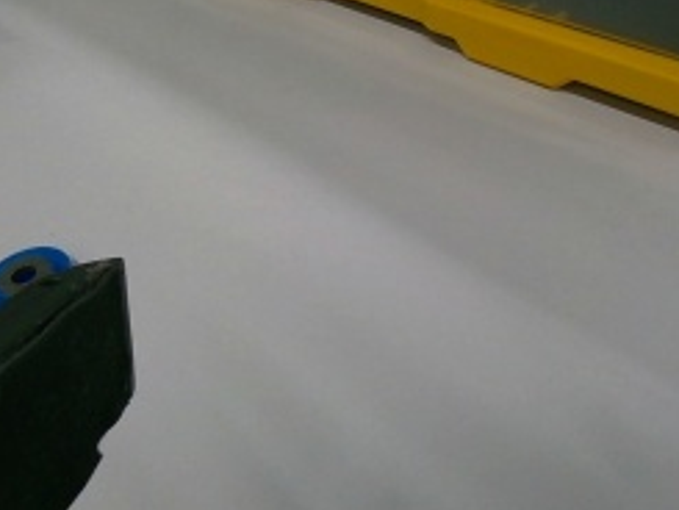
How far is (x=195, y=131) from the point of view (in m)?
0.27

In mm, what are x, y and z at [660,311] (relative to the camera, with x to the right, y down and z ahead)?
(101, 18, 185)

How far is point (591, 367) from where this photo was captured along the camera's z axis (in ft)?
0.57

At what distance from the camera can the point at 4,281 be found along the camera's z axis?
0.683ft

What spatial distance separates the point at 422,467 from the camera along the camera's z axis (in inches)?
6.25

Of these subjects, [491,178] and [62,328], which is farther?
[491,178]

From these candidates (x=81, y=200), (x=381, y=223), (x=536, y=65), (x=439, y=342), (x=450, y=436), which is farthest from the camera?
(x=536, y=65)

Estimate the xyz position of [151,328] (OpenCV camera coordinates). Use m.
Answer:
(-0.061, 0.024, 0.198)

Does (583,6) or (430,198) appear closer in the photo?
(430,198)

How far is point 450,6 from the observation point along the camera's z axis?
28.9cm

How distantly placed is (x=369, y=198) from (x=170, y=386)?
0.10 metres

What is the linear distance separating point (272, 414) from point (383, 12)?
252 mm

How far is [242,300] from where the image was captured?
0.664 ft

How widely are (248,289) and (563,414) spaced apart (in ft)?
0.35

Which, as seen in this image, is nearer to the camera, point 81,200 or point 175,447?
point 175,447

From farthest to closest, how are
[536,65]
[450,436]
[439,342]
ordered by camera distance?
[536,65] > [439,342] > [450,436]

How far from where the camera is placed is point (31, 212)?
24.3 cm

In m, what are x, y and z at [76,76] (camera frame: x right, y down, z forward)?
(-0.137, -0.094, 0.316)

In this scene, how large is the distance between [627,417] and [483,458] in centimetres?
4.2

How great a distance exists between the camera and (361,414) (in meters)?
0.17

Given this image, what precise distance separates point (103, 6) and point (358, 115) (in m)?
0.21

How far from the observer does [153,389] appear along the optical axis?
18.2 cm

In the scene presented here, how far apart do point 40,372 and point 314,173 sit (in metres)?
0.18
